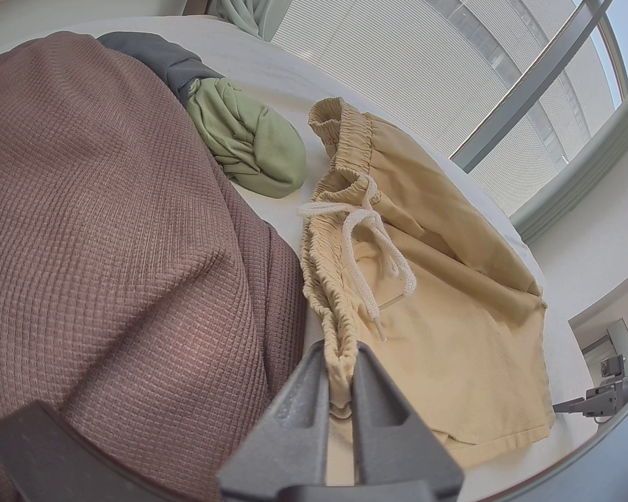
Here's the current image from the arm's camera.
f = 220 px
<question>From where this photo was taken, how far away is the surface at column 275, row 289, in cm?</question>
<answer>Roughly 11.8 cm.</answer>
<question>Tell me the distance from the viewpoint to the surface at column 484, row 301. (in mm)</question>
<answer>Roughly 214 mm.</answer>
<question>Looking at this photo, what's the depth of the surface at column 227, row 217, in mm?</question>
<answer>Roughly 109 mm.</answer>
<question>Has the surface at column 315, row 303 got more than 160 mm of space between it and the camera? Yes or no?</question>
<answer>No.</answer>
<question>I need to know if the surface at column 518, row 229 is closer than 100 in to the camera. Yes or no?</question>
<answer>Yes.</answer>
